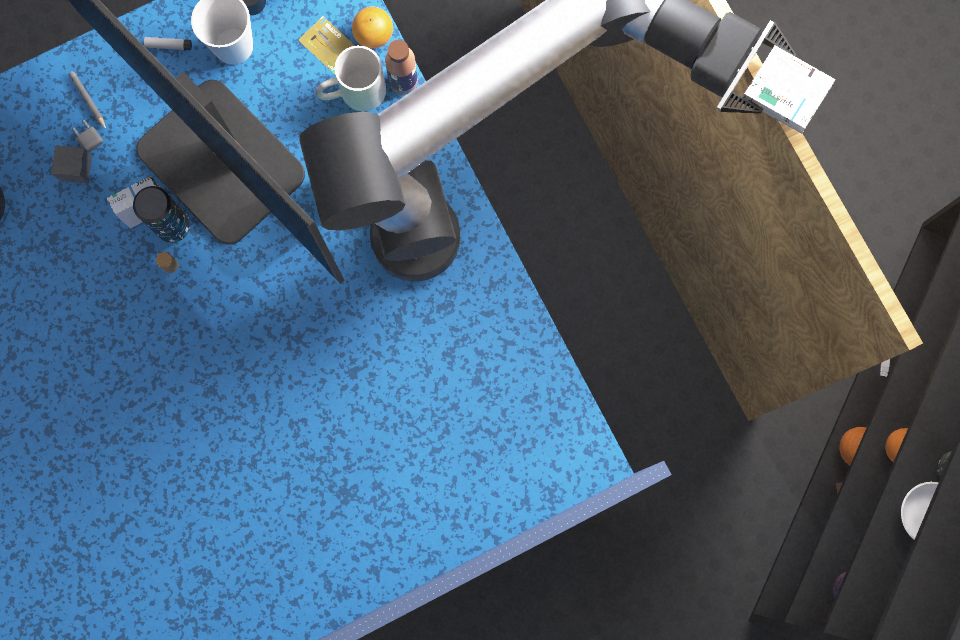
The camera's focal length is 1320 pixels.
Looking at this photo, what's the depth of the pen at column 87, row 98 (centimeters)? Roughly is fine. Digits only. -> 200
Looking at this photo, what's the depth of the box at column 789, row 89 (centimeters)? Roughly is fine. Digits only. -> 168
Looking at this photo, what's the depth of point column 188, row 530 (centimeters)? Roughly is fine. Digits only. -> 190
Looking at this photo, what's the depth of the mug at column 357, row 79 (centimeters)? Roughly is fine. Digits only. -> 201
Looking at this photo, what's the depth of the cup at column 224, row 29 (centimeters)? Roughly is fine. Digits only. -> 202
Looking at this photo, what's the depth of point column 312, row 252 (centimeters)? Roughly is fine. Digits only. -> 182
Distance of point column 125, row 213 from the lens (centimeters)? Roughly is fine. Digits only. -> 191
Could you tell me how far apart point column 125, row 213 and the cup at column 224, row 29 really are (centimeters)? Roughly is fine. Digits only. -> 33
